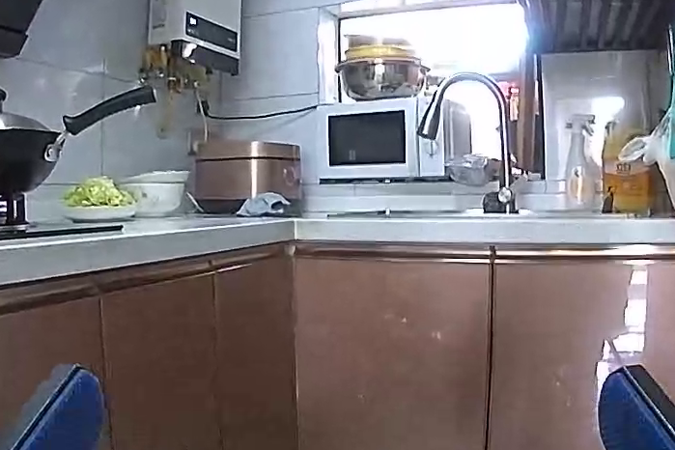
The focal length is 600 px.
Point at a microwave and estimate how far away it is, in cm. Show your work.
Position in the image: (368, 140)
Opposite edges: (391, 99), (394, 180)
Size in pixels = sqrt((394 - 391)**2 + (180 - 99)**2) = 81 px
Actual size ~ 24.8 cm
Depth = focal length * actual size / size in pixels = 600 * 24.8 / 81 = 183.7 cm
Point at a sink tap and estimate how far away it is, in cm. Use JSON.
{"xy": [502, 196], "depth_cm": 152.1}
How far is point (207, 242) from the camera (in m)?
1.024
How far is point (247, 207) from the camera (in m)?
1.513
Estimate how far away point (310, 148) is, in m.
1.918
